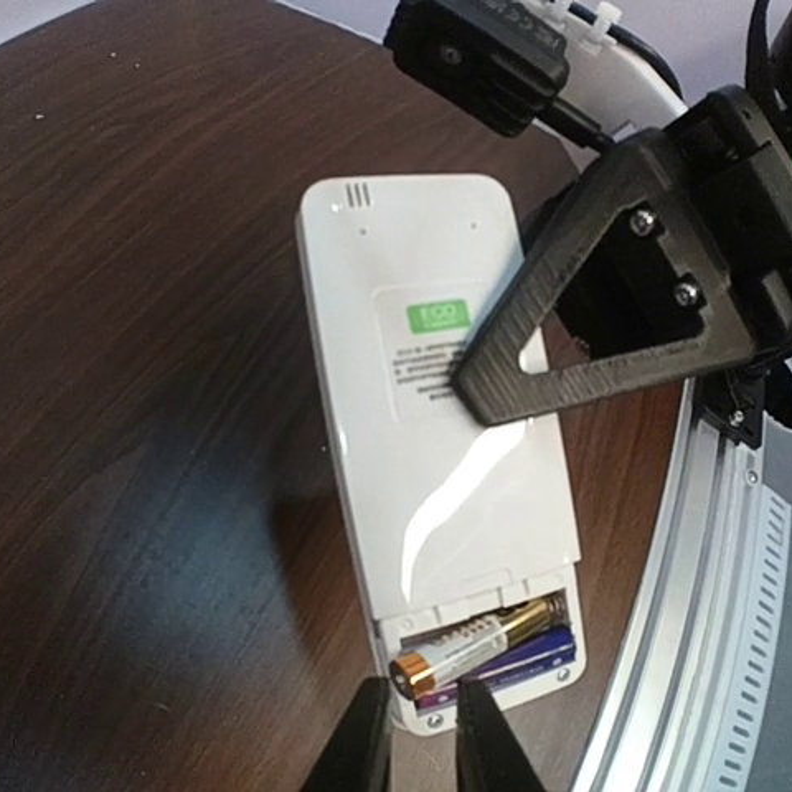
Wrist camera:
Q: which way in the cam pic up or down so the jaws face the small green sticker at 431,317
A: Up.
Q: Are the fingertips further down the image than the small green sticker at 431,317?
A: Yes.
